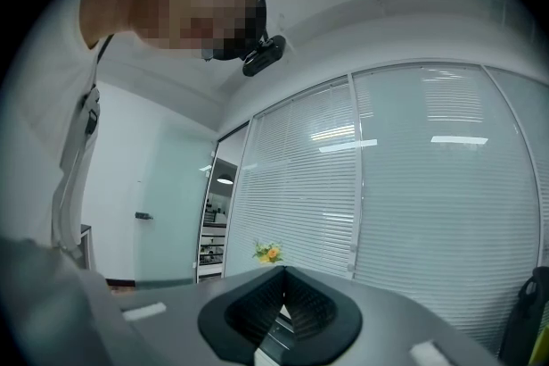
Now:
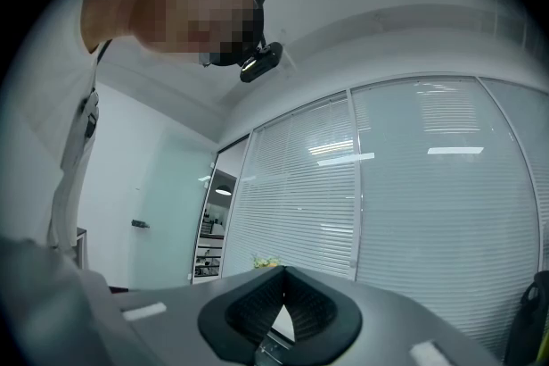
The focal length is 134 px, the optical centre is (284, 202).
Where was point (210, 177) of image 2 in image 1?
[211, 166]
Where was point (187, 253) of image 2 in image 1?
[191, 243]
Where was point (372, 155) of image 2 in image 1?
[375, 142]
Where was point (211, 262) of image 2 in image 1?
[215, 250]
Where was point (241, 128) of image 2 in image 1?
[240, 116]
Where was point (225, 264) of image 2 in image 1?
[228, 252]
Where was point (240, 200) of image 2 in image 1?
[241, 188]
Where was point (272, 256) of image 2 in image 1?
[274, 242]
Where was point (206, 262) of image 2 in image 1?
[210, 250]
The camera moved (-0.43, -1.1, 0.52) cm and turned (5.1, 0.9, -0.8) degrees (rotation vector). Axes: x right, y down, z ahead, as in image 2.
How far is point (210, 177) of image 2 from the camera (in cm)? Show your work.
In image 1: (211, 166)
Lens distortion: too large to triangulate
Depth by eye ≈ 197.3 cm
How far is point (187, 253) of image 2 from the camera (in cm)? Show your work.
In image 1: (191, 243)
Lens distortion: too large to triangulate
Depth by eye ≈ 164.3 cm
